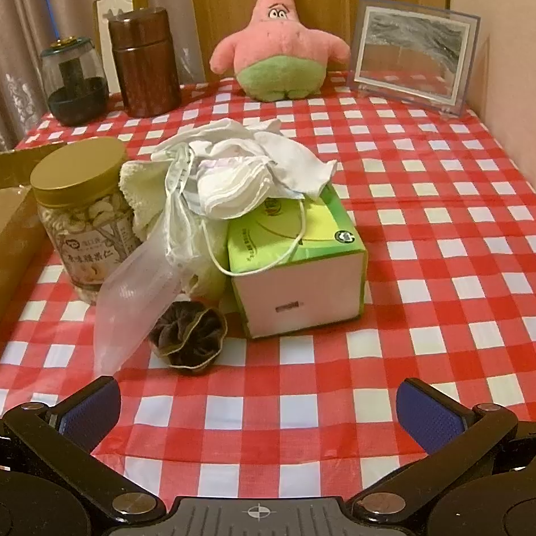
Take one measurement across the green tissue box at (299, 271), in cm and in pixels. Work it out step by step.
Physical size ≈ 10.6 cm
Edges: (284, 199), (312, 326)
Size in pixels = √((312 − 284)² + (326 − 199)²) = 130 px
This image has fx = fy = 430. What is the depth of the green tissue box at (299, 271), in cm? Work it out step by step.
Distance = focal length × physical size ÷ size in pixels = 430 × 10.6 ÷ 130 = 35.1 cm
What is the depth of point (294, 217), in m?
0.329
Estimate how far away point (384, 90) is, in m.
0.673
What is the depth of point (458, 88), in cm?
58.5
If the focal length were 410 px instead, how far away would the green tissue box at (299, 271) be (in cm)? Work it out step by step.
Distance = focal length × physical size ÷ size in pixels = 410 × 10.6 ÷ 130 = 33.4 cm
